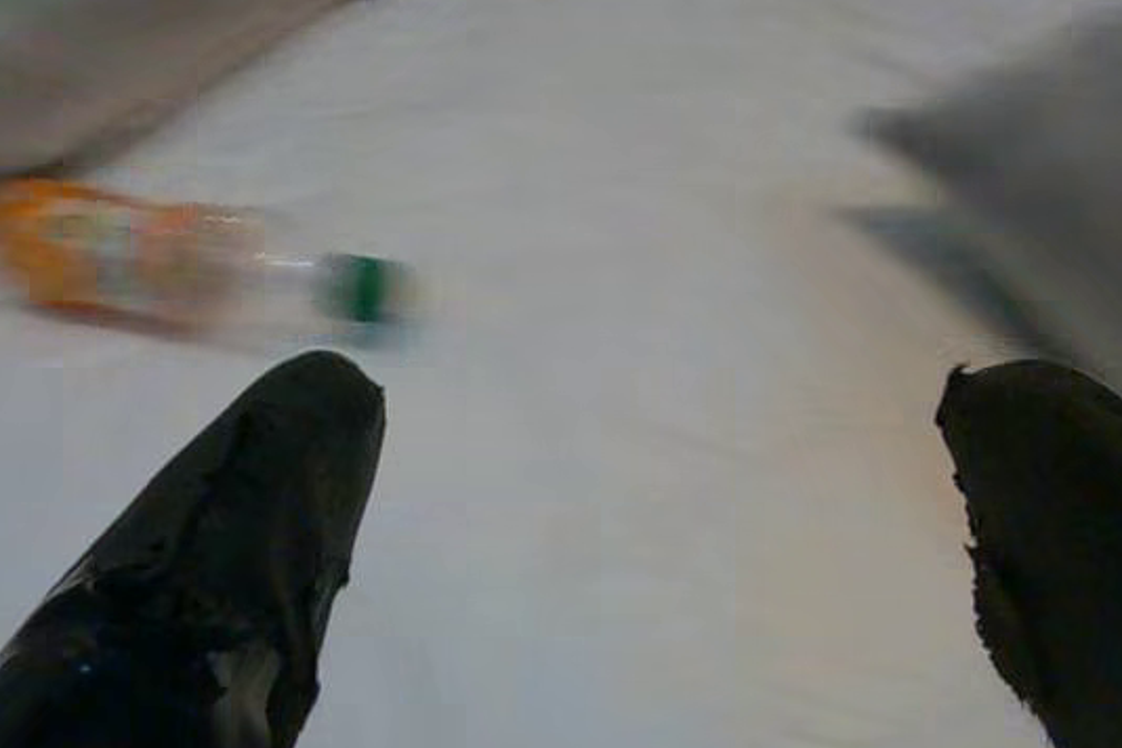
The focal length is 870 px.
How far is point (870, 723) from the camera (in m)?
0.267
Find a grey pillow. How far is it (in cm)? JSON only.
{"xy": [1108, 156], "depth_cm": 33.7}
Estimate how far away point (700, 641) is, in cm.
28.8
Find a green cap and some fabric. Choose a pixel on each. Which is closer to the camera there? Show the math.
Green cap: at (360, 291), depth ≈ 37.6 cm
Fabric: at (654, 601), depth ≈ 29.9 cm
Depths: 29.9 < 37.6
Answer: fabric
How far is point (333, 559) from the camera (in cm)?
8.4
